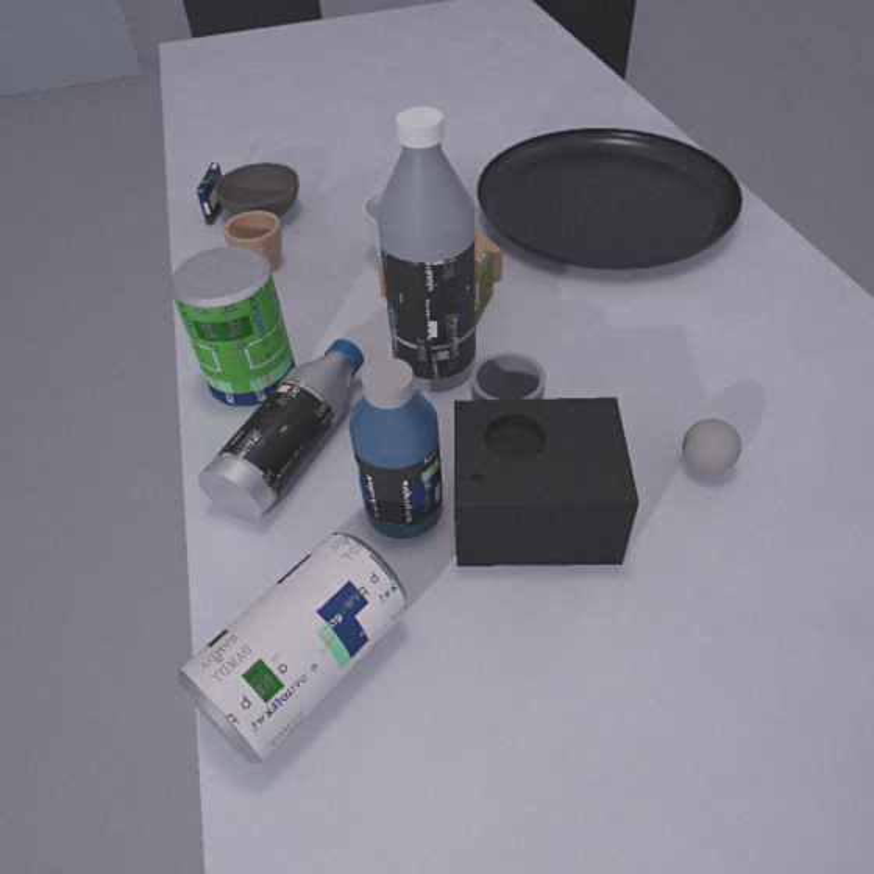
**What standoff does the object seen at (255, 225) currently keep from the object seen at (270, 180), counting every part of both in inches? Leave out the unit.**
1

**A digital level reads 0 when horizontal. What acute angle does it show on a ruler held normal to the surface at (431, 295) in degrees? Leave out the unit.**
0

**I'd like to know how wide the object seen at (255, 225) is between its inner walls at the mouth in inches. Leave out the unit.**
2

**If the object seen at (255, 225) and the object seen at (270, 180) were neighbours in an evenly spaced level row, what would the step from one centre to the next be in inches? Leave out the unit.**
4

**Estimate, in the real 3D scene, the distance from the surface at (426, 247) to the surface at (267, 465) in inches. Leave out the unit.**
7

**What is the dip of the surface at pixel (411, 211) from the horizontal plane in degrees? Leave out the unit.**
62

